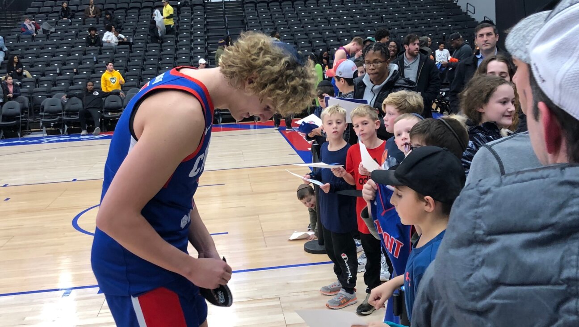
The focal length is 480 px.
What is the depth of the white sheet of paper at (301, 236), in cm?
454.7
